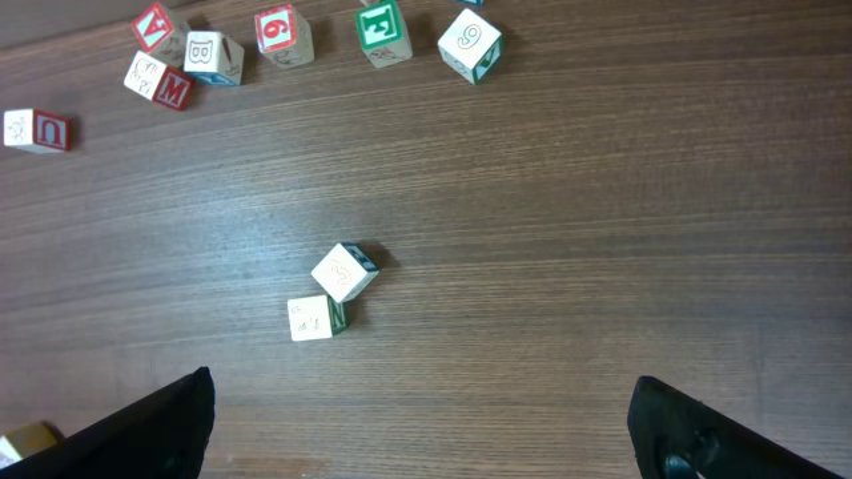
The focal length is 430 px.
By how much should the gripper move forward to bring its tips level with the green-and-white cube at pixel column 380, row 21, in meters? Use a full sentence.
The forward offset of the green-and-white cube at pixel column 380, row 21 from the gripper's fingertips along the approach axis is 0.254 meters.
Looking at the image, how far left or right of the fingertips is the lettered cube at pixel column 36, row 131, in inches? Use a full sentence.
The sideways correction needed to align the end effector with the lettered cube at pixel column 36, row 131 is 12.6 inches left.
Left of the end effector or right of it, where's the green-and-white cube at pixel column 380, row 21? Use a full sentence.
To bring the tool in line with the green-and-white cube at pixel column 380, row 21, nudge it left.
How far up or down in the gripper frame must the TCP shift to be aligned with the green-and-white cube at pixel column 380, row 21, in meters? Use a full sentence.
The gripper's vertical error to the green-and-white cube at pixel column 380, row 21, expressed in its own frame, is 0.084 meters up.
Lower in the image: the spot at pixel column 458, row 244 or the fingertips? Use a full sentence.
The fingertips are lower in the image.
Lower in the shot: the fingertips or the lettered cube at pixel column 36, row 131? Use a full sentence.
In the shot, the fingertips appear lower than the lettered cube at pixel column 36, row 131.
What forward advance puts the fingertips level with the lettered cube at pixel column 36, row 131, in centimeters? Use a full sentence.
Moving straight along its axis, the tool tip reaches the level of the lettered cube at pixel column 36, row 131 after 28.4 centimeters.
